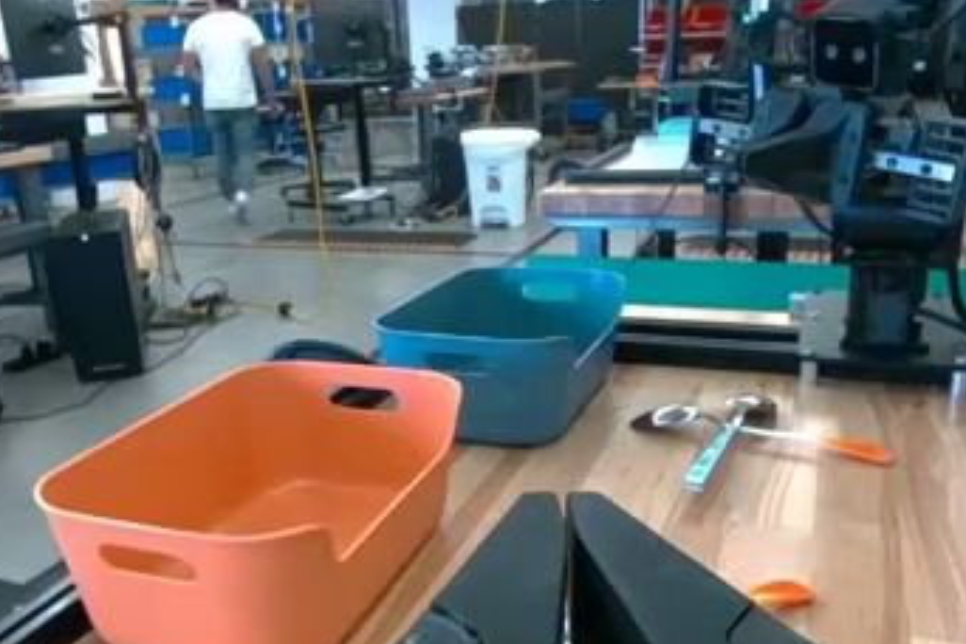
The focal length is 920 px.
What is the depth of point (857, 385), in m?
0.694
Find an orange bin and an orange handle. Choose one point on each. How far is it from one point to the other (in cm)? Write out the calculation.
Orange bin: at (247, 512), depth: about 53.0 cm
Orange handle: at (862, 450), depth: about 58.0 cm
Offset in the image plane: about 37.9 cm
Depth offset = 58.0 - 53.0 = 5.0 cm
Total distance = sqrt(offset in the image plane^2 + depth offset^2) = sqrt(37.9^2 + 5.0^2) = 38.2 cm
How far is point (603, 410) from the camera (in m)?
0.674
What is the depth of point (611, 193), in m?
1.826
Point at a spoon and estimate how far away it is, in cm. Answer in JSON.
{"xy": [668, 416], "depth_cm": 63.9}
